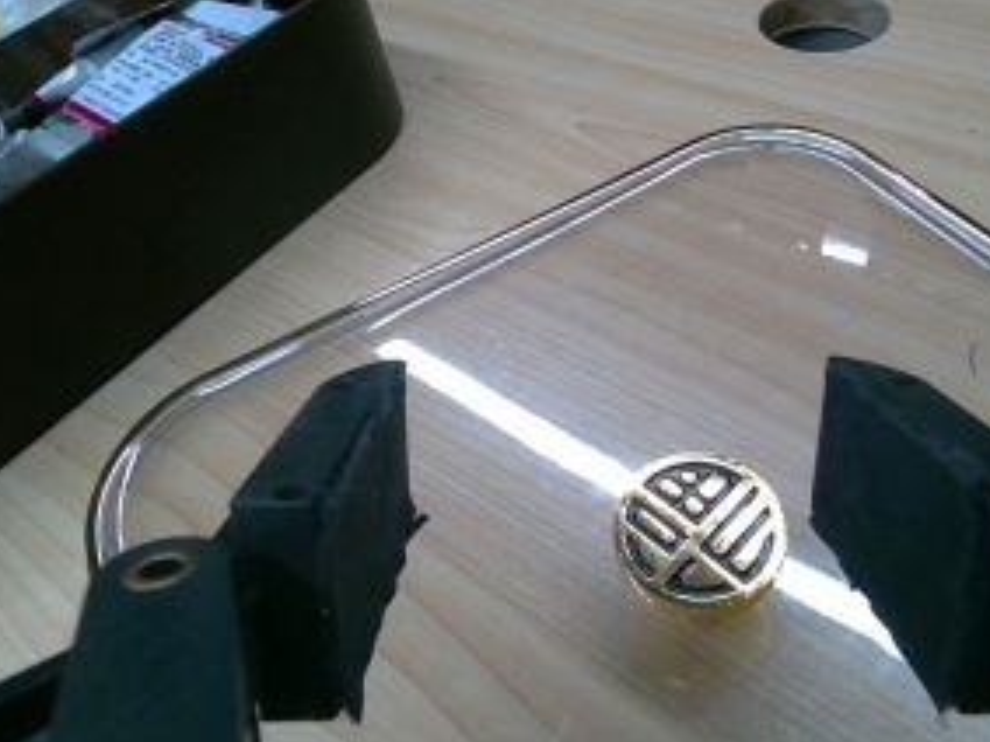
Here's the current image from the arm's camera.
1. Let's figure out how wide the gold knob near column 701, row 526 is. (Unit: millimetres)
About 33 millimetres across.
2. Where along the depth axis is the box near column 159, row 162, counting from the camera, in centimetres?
21.9 centimetres, roughly.
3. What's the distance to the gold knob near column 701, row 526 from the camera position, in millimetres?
I'd estimate 146 millimetres.
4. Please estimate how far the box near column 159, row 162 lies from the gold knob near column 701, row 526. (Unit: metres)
The distance is about 0.183 metres.
